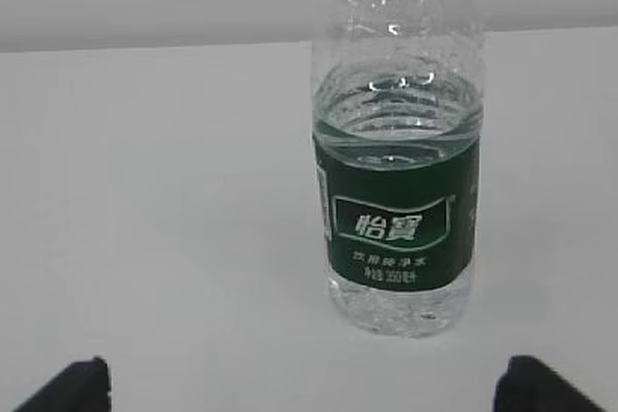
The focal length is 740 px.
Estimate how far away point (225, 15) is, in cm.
53.9
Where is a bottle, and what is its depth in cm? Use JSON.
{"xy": [398, 39], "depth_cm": 23.2}
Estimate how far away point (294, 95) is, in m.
0.460
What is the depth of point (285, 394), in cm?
27.7
